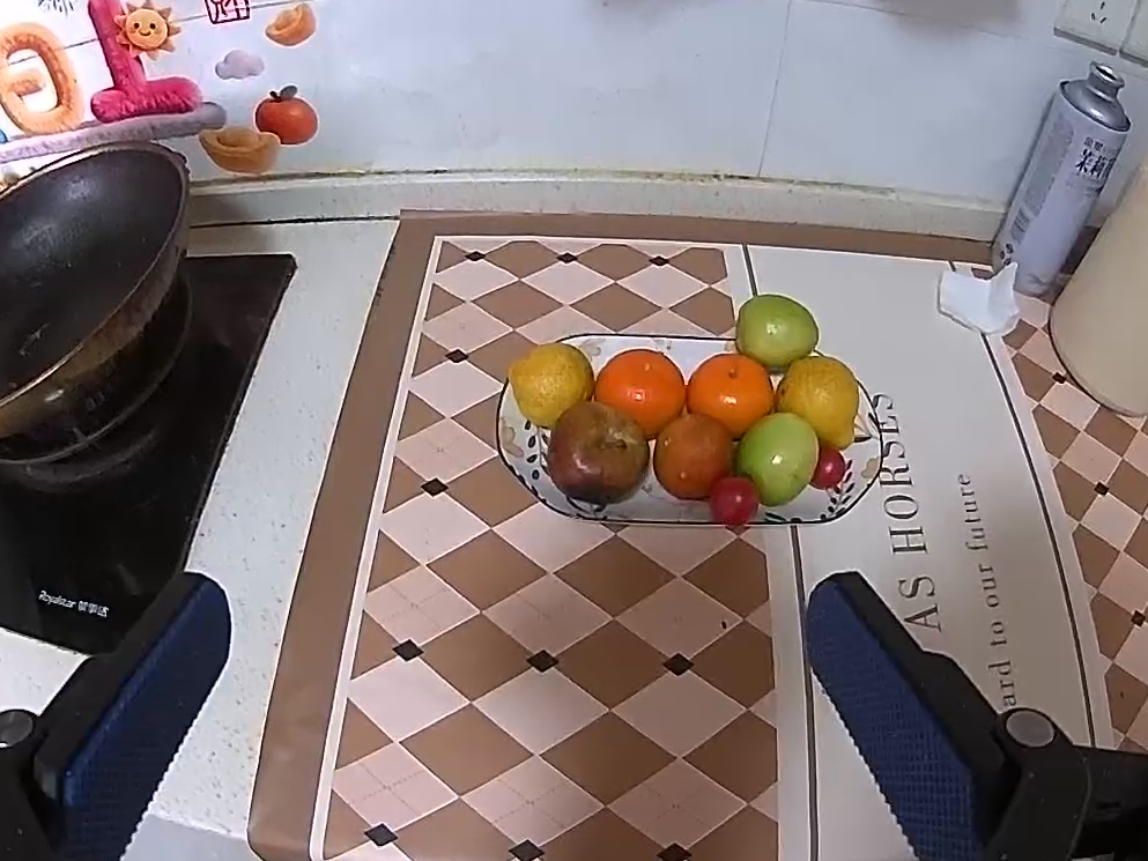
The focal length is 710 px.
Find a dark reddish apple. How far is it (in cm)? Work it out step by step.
Location: (597, 453)
Edge pixels: (548, 442), (647, 465)
Apparent size = sqrt((647 - 548)^2 + (465 - 442)^2) = 102 px
Physical size ≈ 6.3 cm
Distance from the camera = focal length * physical size / apparent size = 710 * 6.3 / 102 = 43.9 cm
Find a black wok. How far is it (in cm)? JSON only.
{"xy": [36, 291], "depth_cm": 54.2}
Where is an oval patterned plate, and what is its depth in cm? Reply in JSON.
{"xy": [847, 499], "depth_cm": 43.2}
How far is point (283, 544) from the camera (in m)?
0.46
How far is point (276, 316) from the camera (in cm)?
60.3
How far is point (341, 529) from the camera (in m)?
0.47
